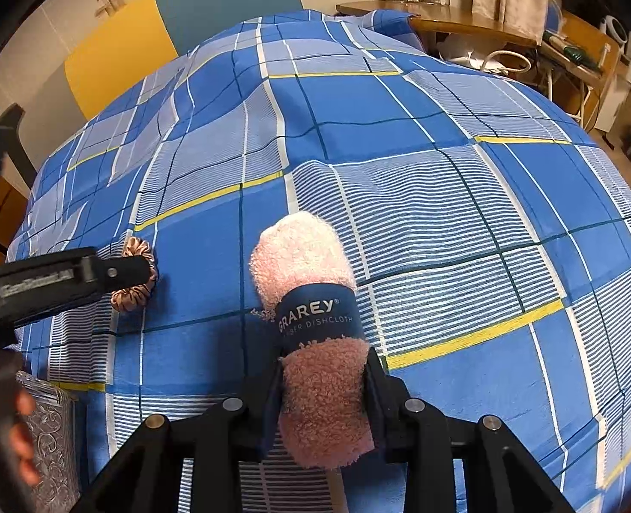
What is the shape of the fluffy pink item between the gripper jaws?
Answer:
It has a roughly cylindrical shape.
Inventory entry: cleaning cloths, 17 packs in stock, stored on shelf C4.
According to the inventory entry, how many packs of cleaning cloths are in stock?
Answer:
17 packs
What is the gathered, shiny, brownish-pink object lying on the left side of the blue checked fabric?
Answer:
It appears to be a hair scrunchie.
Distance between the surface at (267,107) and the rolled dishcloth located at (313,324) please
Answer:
Around 25.1 cm, point to point.
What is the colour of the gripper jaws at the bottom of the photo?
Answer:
Black
